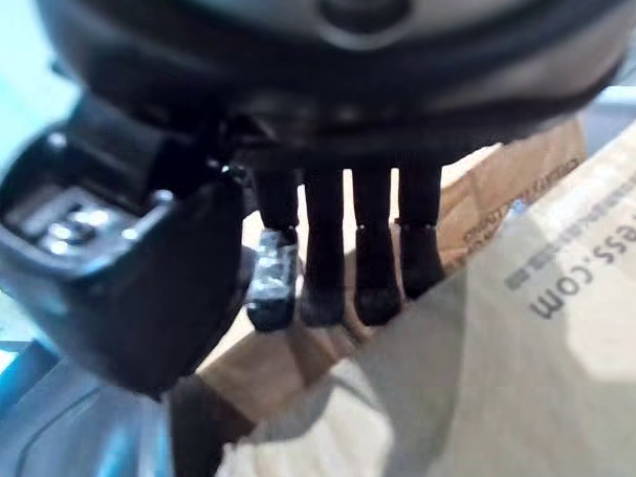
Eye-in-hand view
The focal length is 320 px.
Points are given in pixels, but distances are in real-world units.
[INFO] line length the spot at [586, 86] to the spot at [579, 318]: 73 millimetres
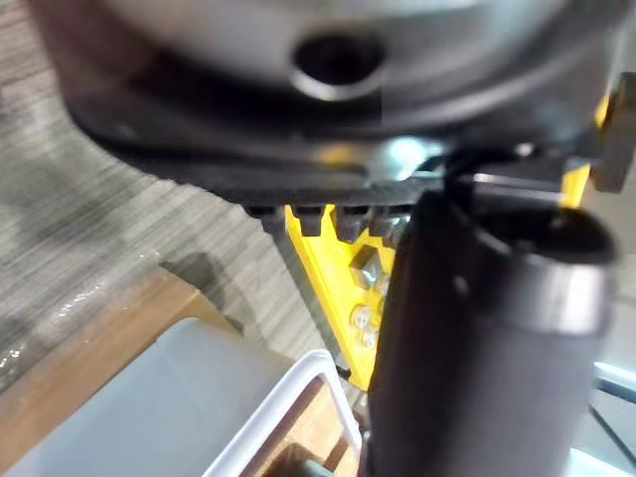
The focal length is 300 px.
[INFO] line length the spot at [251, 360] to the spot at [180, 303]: 261 millimetres
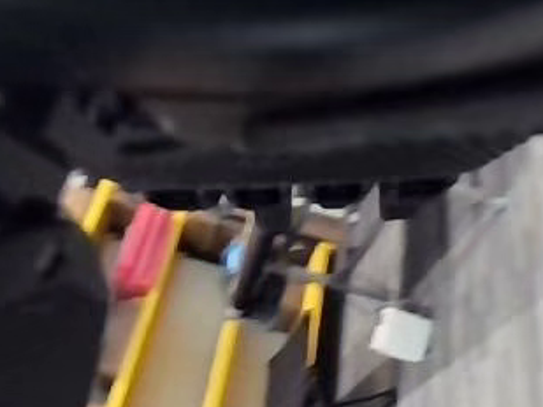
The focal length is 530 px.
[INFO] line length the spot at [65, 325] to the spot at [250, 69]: 35 millimetres
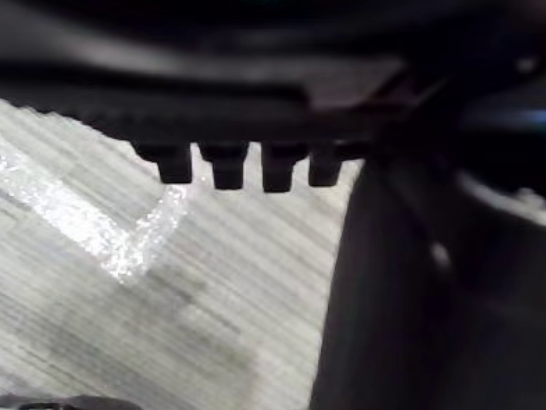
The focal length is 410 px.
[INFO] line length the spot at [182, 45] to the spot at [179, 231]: 621 millimetres
